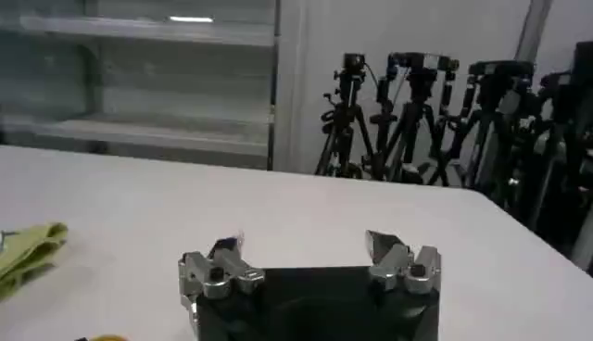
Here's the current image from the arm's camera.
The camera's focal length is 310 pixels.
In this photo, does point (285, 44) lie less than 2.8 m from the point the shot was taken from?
Yes
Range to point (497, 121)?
Around 111.3 cm
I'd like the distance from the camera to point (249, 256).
Around 34.0 cm
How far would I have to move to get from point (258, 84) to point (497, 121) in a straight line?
Around 96.0 cm
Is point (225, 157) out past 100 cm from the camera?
Yes
